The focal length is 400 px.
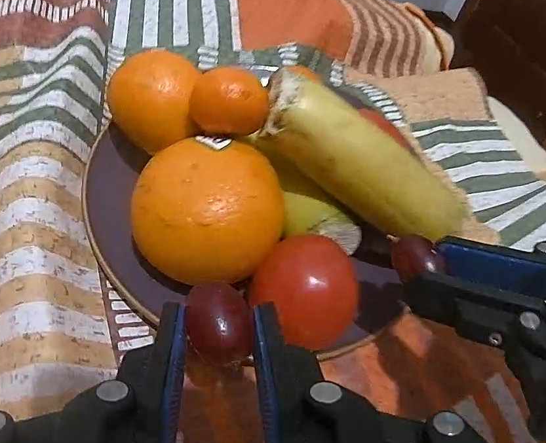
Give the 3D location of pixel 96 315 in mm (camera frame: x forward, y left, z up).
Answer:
(156, 74, -40)

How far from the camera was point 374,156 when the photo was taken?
6.57 inches

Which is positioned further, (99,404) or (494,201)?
(494,201)

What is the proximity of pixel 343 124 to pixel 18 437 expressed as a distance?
6.11 inches

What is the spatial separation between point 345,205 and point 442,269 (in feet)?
0.190

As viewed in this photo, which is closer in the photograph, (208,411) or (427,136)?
(208,411)

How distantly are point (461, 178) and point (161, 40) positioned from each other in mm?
241

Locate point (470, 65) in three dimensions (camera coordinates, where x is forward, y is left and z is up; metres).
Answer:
(1.870, -1.085, 0.822)

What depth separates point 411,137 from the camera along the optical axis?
27.6 cm

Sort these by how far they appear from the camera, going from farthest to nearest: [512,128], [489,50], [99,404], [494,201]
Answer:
[489,50], [512,128], [494,201], [99,404]

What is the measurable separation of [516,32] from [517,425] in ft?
6.701

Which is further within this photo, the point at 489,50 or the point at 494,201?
the point at 489,50

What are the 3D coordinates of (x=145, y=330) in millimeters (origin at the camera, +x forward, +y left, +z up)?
(165, 54, -48)

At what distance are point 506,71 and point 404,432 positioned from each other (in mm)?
2141

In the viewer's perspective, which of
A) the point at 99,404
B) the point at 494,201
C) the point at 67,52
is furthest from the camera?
the point at 494,201

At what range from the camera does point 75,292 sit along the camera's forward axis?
0.494 ft

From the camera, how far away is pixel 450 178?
0.255 m

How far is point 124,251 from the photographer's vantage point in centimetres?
17.2

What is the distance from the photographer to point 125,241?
17.6 centimetres

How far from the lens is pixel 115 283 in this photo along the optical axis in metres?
0.162

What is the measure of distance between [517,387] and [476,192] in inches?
5.22

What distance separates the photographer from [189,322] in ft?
0.397

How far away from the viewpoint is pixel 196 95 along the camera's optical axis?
16.4 centimetres
